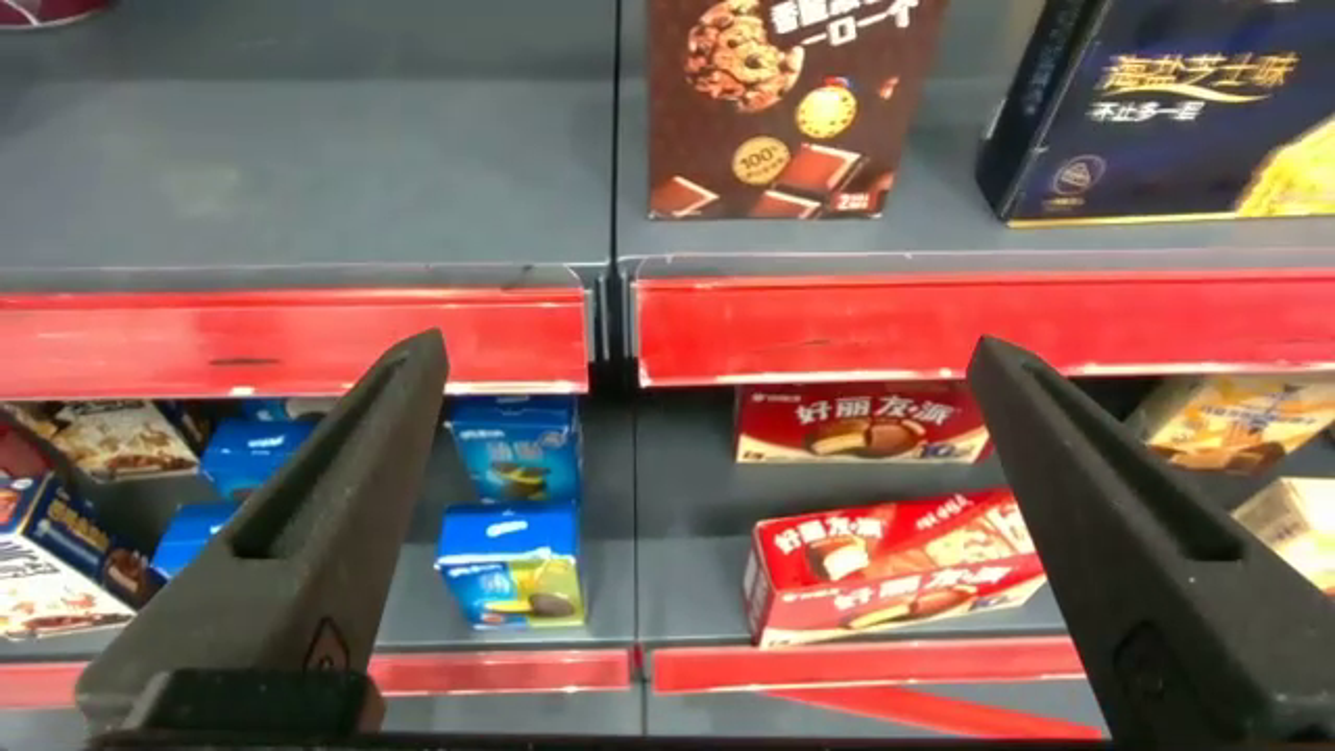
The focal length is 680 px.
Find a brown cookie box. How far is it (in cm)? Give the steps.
Pixel: (785, 76)
Edge pixels: (651, 109), (912, 109)
Apparent size = 912 − 651 = 261 px
Physical size ≈ 8.9 cm
Depth = focal length × physical size / apparent size = 680 × 8.9 / 261 = 23.2 cm
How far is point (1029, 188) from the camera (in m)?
0.252
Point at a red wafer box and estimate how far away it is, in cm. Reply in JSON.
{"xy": [883, 566], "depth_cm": 49.1}
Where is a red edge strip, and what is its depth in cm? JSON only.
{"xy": [284, 343], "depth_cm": 24.9}
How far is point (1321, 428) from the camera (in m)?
0.602
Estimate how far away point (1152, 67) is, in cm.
21.9
